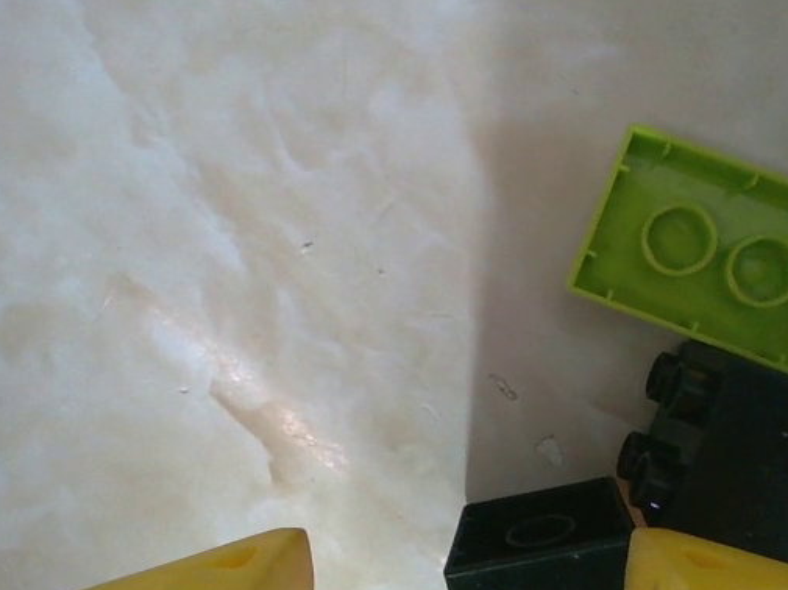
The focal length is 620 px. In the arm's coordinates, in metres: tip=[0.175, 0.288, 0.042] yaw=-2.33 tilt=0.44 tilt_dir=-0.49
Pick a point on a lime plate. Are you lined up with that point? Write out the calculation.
Lime plate: pixel (771, 269)
Going straight down, the gripper lands at: (477, 536)
Error right in the image ≈ 0.051 m
Error up in the image ≈ 0.045 m
Image right, in the arm's axes = (cos(yaw), sin(yaw)) = (cos(-2.33), sin(-2.33)) = (-0.688, -0.725)
Image up, in the arm's axes = (-sin(yaw), cos(yaw)) = (0.725, -0.688)
Move = error right × image right + error up × image up = 0.051 × (-0.688, -0.725) + 0.045 × (0.725, -0.688) = (-0.002, -0.068) m
Goal = tip + move = (0.175, 0.288) + (-0.002, -0.068) = (0.173, 0.220) m
Distance to move = √((-0.002)² + (-0.068)²) = 0.068 m
Lined up (within 0.02 m)? 0.068 ≥ 0.02, so no
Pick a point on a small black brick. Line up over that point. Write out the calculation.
Small black brick: pixel (543, 572)
Going straight down, the gripper lands at: (477, 536)
Error right in the image ≈ 0.011 m
Error up in the image ≈ -0.003 m
Image right, in the arm's axes = (cos(yaw), sin(yaw)) = (cos(-2.33), sin(-2.33)) = (-0.688, -0.725)
Image up, in the arm's axes = (-sin(yaw), cos(yaw)) = (0.725, -0.688)
Move = error right × image right + error up × image up = 0.011 × (-0.688, -0.725) + (-0.003) × (0.725, -0.688) = (-0.010, -0.006) m
Goal = tip + move = (0.175, 0.288) + (-0.010, -0.006) = (0.165, 0.282) m
Distance to move = √((-0.010)² + (-0.006)²) = 0.012 m
Lined up before moving (within 0.02 m)? 0.012 < 0.02, so yes
